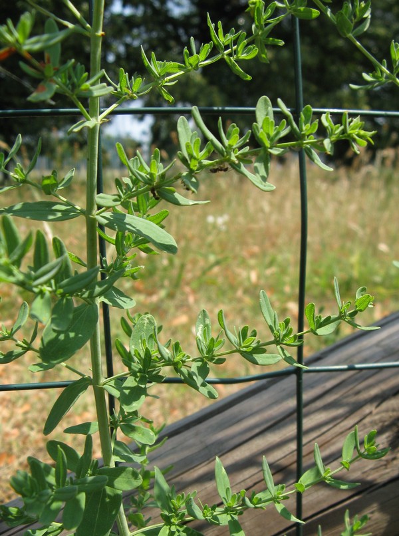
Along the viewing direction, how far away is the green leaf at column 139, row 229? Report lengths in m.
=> 0.258 m.
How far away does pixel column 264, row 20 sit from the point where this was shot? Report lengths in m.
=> 0.275 m from the camera.
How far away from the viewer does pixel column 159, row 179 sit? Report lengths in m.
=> It's roughly 0.259 m from the lens.
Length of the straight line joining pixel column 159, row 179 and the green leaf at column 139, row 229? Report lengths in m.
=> roughly 0.018 m
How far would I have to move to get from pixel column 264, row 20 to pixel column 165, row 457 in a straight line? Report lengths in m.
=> About 0.210 m, straight-line.
